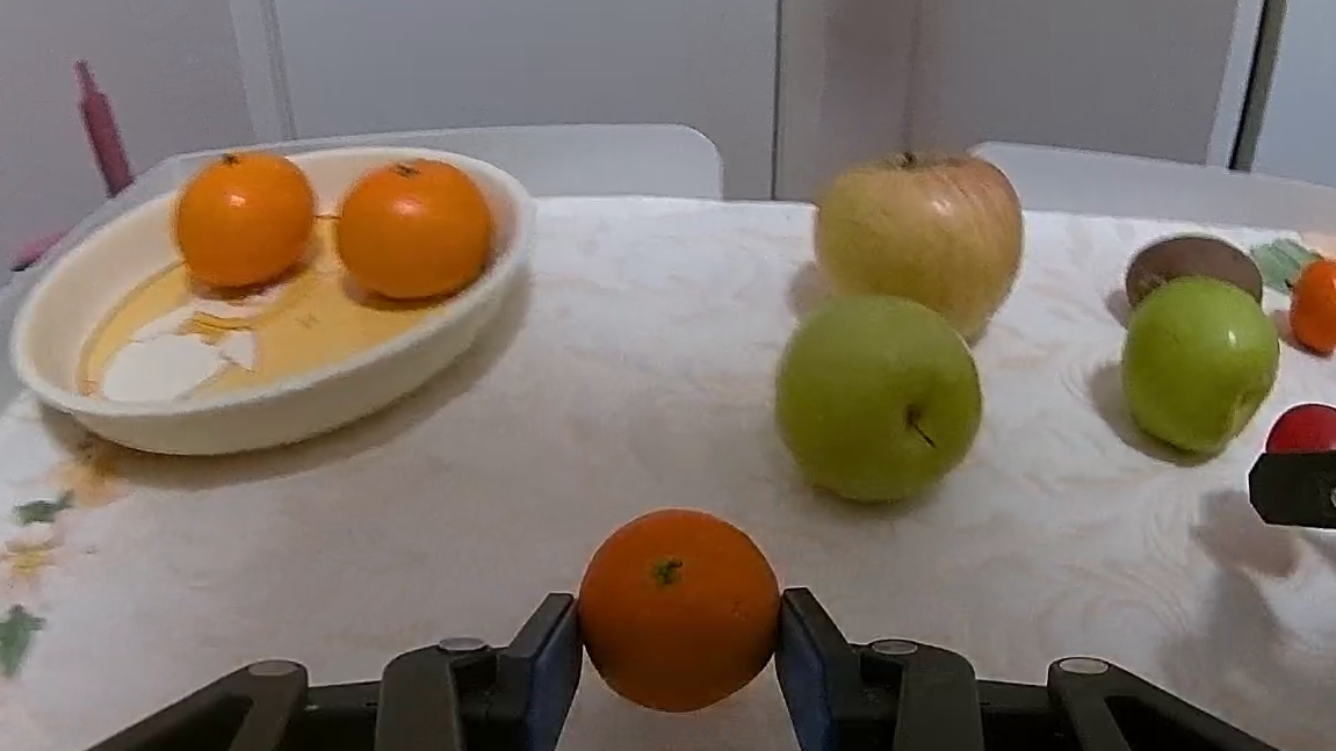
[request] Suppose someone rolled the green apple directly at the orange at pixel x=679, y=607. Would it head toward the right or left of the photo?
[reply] left
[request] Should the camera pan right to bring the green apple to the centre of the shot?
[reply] yes
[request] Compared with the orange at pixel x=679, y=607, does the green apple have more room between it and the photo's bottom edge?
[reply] yes
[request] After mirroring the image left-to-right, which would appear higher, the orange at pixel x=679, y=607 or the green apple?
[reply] the green apple
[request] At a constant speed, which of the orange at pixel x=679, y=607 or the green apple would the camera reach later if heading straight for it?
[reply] the green apple
